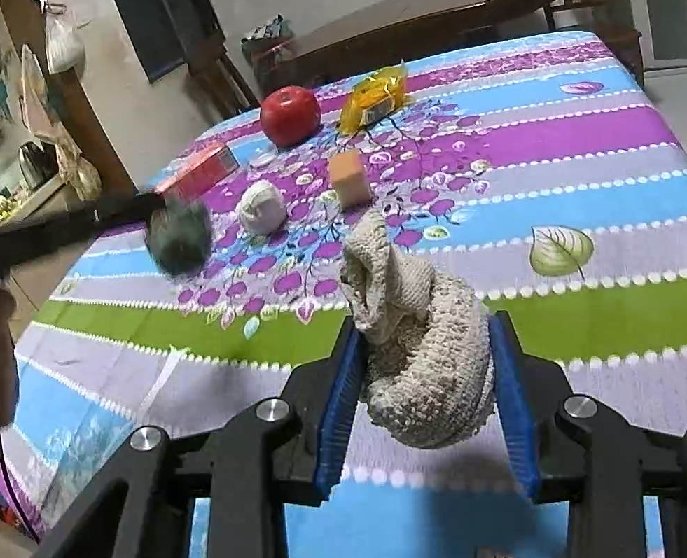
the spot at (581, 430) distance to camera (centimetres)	6.7
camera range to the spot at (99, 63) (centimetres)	140.4
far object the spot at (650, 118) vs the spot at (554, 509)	spot at (650, 118)
